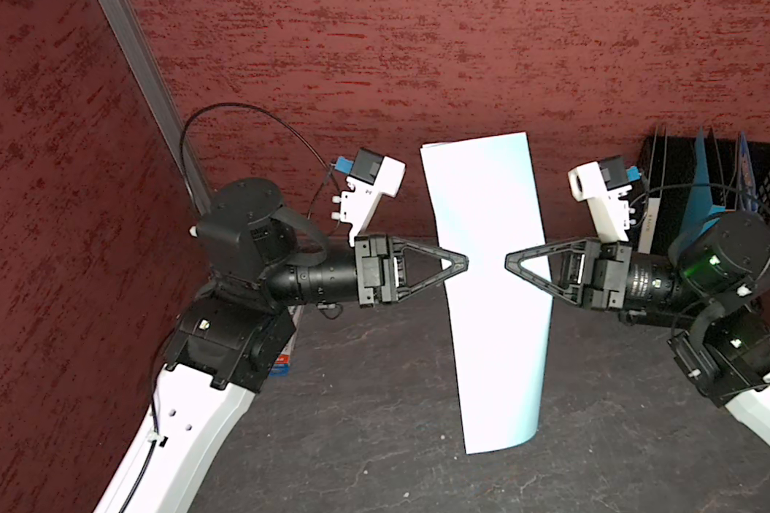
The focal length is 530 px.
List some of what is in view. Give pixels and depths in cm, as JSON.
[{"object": "blue patterned book", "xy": [747, 182], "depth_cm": 91.1}]
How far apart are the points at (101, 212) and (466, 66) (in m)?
0.65
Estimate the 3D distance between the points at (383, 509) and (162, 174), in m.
0.75
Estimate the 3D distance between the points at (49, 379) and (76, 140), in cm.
34.9
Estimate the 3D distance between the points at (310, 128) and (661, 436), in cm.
87.0
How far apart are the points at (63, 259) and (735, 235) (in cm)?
85.7
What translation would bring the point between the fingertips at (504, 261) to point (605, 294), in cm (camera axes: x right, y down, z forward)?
8.6, 3.1, -3.8
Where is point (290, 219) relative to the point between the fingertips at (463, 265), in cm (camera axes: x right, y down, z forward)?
-14.1, -3.3, -9.2
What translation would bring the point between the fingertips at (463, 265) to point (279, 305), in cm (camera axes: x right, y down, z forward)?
-16.3, 3.7, -5.4
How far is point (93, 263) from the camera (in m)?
0.82
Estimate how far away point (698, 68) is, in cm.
94.4
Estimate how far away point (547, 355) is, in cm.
52.7
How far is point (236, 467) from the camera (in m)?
0.89
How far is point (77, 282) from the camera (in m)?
0.79
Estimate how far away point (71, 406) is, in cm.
77.7
